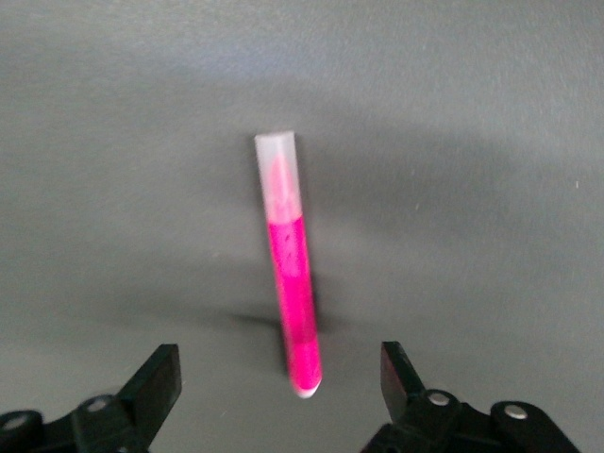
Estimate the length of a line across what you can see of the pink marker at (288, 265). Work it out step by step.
Physical span ≈ 1.6 cm
Opposite edges: (273, 267), (309, 263)
Span in pixels = √((309 - 273)² + (267 - 263)²) = 36 px
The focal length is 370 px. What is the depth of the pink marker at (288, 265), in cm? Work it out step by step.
Depth = focal length · physical span / span in pixels = 370 · 1.6 / 36 = 16.4 cm
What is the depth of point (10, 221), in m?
0.17
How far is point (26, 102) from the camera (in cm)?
15.0
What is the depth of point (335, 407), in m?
0.21
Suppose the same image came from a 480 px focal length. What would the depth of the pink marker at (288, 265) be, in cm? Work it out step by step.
Depth = focal length · physical span / span in pixels = 480 · 1.6 / 36 = 21.3 cm
